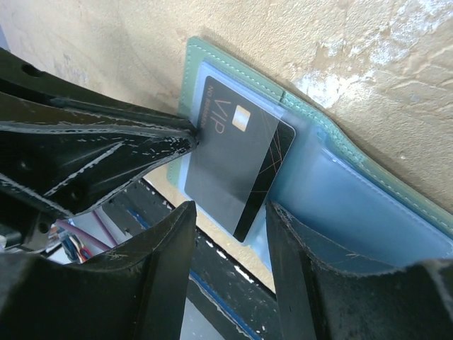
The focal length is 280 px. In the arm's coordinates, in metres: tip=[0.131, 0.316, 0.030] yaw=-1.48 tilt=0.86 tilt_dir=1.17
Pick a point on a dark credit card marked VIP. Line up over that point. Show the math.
Dark credit card marked VIP: pixel (240, 163)
Spot straight below the gripper: (240, 201)
Offset right in the picture ≈ 0.000 m
Offset up in the picture ≈ 0.024 m
Picture right, in the arm's axes = (cos(yaw), sin(yaw)) = (cos(-1.48), sin(-1.48)) = (0.091, -0.996)
Picture up, in the arm's axes = (-sin(yaw), cos(yaw)) = (0.996, 0.091)
Move = offset right × picture right + offset up × picture up = 0.000 × (0.091, -0.996) + 0.024 × (0.996, 0.091) = (0.024, 0.002) m
New position = tip + move = (0.131, 0.316) + (0.024, 0.002) = (0.155, 0.318) m
Length of the move = √(0.024² + 0.002²) = 0.024 m
Lined up to begin with (within 0.02 m)? 0.024 ≥ 0.02, so no
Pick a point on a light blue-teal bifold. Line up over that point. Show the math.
Light blue-teal bifold: pixel (368, 190)
Spot straight below the gripper: (240, 201)
Offset right in the picture ≈ 0.062 m
Offset up in the picture ≈ 0.034 m
Picture right, in the arm's axes = (cos(yaw), sin(yaw)) = (cos(-1.48), sin(-1.48)) = (0.091, -0.996)
Picture up, in the arm's axes = (-sin(yaw), cos(yaw)) = (0.996, 0.091)
Move = offset right × picture right + offset up × picture up = 0.062 × (0.091, -0.996) + 0.034 × (0.996, 0.091) = (0.040, -0.059) m
New position = tip + move = (0.131, 0.316) + (0.040, -0.059) = (0.171, 0.257) m
Length of the move = √(0.040² + (-0.059)²) = 0.071 m
Lined up to begin with (within 0.02 m)? 0.071 ≥ 0.02, so no
